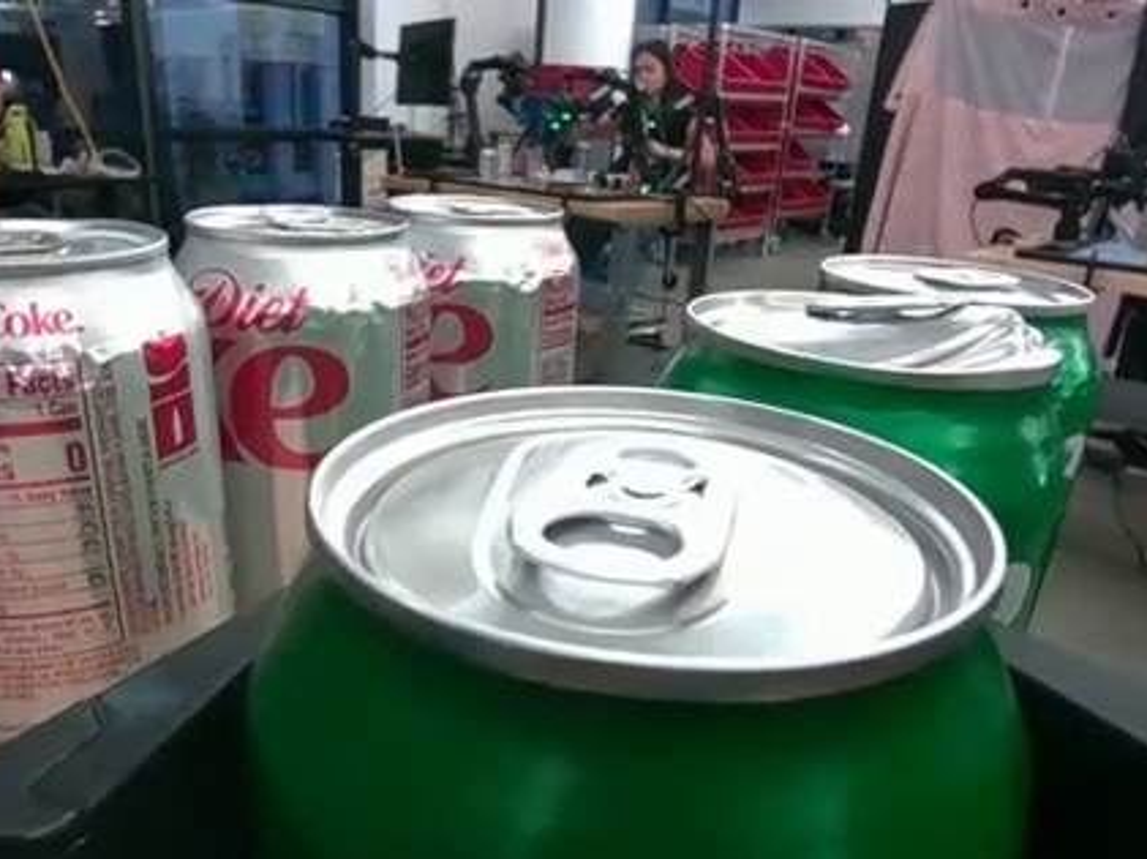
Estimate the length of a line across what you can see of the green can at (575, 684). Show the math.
Actual span ≈ 6.3 cm
Endpoints: (252, 684), (1006, 684)
Apparent span = 1006 - 252 = 754 px
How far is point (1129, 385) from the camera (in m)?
2.350
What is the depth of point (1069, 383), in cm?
16.9
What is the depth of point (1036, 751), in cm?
7.6
